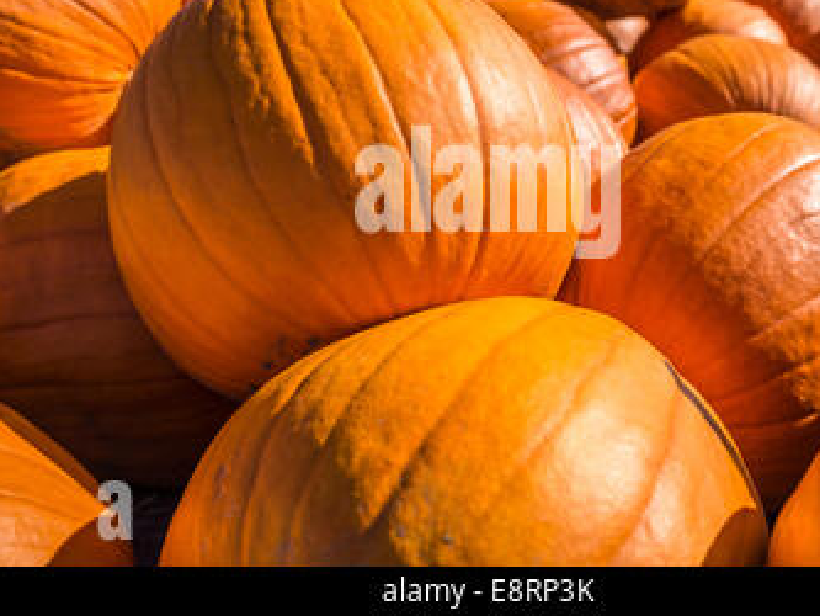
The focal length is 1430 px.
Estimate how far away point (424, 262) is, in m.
0.863
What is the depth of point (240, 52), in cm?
86.7
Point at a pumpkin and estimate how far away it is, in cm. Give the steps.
Position in the image: (474, 452)
Edges: (198, 471), (730, 442)
Size in pixels = √((730 - 198)² + (471 - 442)²) = 533 px
Actual size ≈ 28.0 cm
Depth = focal length × actual size / size in pixels = 1430 × 28.0 / 533 = 75.1 cm
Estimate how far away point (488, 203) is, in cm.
87.4
